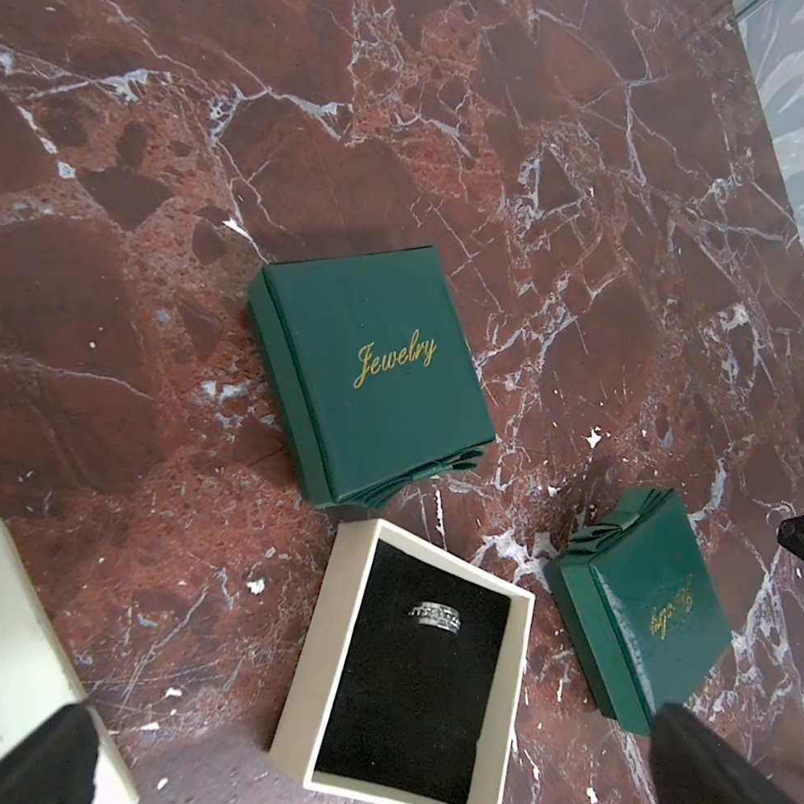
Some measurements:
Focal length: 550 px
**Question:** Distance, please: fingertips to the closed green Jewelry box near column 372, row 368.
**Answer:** 138 millimeters in a straight line.

